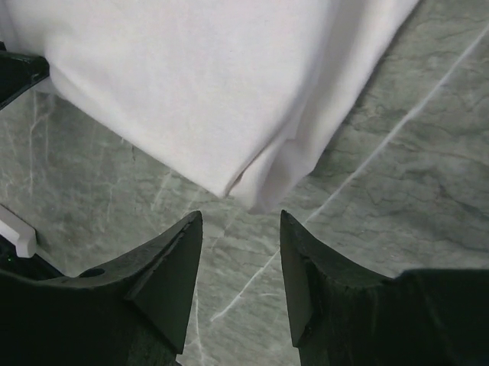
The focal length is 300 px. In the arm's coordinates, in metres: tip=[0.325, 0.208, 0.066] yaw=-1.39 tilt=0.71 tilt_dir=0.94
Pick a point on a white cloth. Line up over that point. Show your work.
White cloth: at (234, 91)
Going straight down, the gripper lands at: (248, 211)
Offset right in the picture ≈ -0.010 m
Offset up in the picture ≈ 0.060 m
Picture right, in the arm's axes = (cos(yaw), sin(yaw)) = (cos(-1.39), sin(-1.39)) = (0.180, -0.984)
Picture up, in the arm's axes = (-sin(yaw), cos(yaw)) = (0.984, 0.180)
Move = offset right × picture right + offset up × picture up = -0.010 × (0.180, -0.984) + 0.060 × (0.984, 0.180) = (0.057, 0.021) m
Target = tip + move = (0.325, 0.208) + (0.057, 0.021) = (0.382, 0.229) m
Distance to move = √(0.057² + 0.021²) = 0.061 m
Lined up to begin with (within 0.02 m)? 0.061 ≥ 0.02, so no
